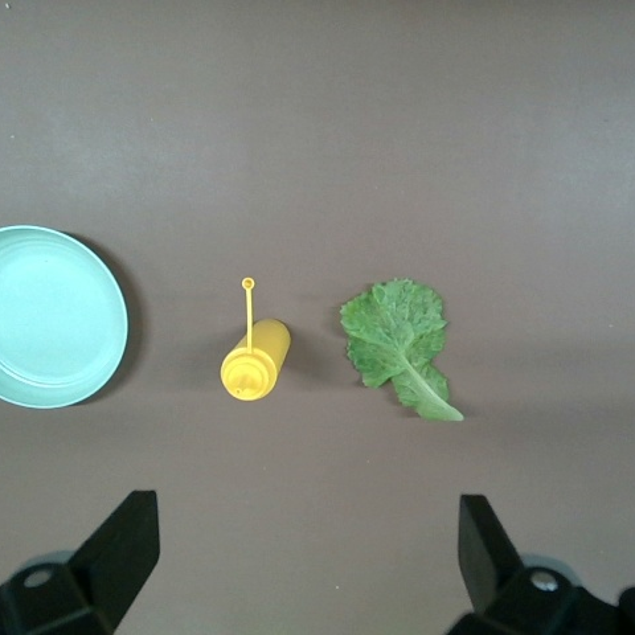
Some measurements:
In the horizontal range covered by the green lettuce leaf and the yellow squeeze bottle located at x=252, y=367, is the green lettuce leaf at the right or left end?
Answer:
right
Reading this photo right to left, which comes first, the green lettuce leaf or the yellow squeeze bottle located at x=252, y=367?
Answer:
the green lettuce leaf
